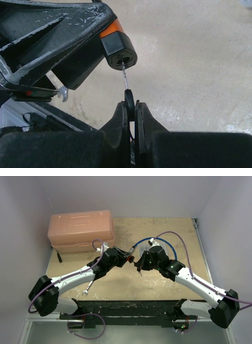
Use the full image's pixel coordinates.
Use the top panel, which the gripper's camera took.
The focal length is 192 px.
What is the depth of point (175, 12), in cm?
30.9
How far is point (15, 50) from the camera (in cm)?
13.1
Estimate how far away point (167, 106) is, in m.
0.324
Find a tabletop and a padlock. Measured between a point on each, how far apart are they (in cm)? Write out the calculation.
Tabletop: at (232, 74), depth ≈ 26.7 cm
Padlock: at (119, 51), depth ≈ 14.0 cm
Offset in the image plane ≈ 14.9 cm
Depth offset = 26.7 - 14.0 = 12.7 cm
Distance = √(offset in the image plane² + depth offset²) = √(14.9² + 12.7²) = 19.6 cm
